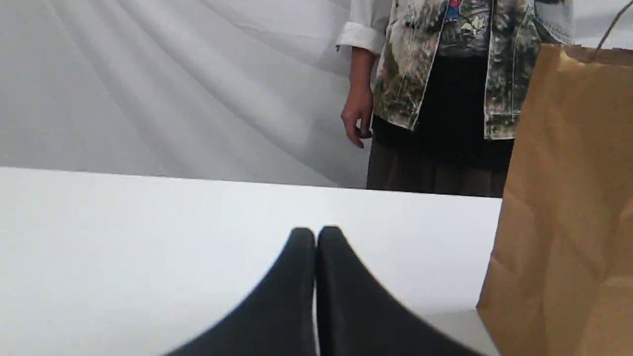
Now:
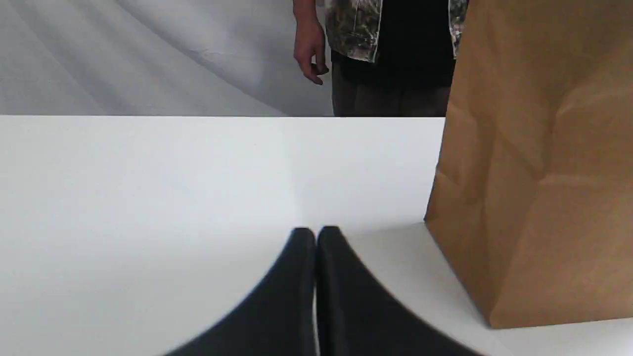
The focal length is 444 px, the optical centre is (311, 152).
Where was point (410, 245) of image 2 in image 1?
[461, 332]
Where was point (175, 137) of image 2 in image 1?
[226, 200]
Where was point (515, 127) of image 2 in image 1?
[576, 224]
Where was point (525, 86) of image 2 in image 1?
[585, 184]
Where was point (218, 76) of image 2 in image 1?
[266, 139]
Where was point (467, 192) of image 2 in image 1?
[524, 283]
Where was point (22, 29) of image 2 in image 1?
[94, 89]
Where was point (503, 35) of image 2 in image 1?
[561, 131]
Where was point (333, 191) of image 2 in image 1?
[379, 267]
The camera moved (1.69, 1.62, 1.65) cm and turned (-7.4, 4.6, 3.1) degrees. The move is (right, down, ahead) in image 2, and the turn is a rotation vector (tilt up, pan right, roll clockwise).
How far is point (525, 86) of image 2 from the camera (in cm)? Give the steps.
Match in image 1: (585, 184)
Lens distortion: small
Without the rotation = (585, 184) rotated by (7.4, -4.6, -3.1) degrees = (538, 113)
Shift in y = 113 - 86 = 27 px
Pixels from centre = 113 - 152 = -39 px
Depth = (focal length * move down - pixels from centre * move ahead) / shift = (444 * 1.62 - (-39) * 1.65) / 27 = (719.28 - (-64.35)) / 27 = 783.63 / 27 = 29.0 cm
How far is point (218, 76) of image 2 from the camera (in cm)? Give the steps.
Match in image 1: (266, 139)
Lens distortion: small
Without the rotation = (266, 139) rotated by (7.4, -4.6, -3.1) degrees = (227, 84)
Shift in x = 227 - 218 = 9 px, too small to triangulate
Depth by eye: about 103.1 cm
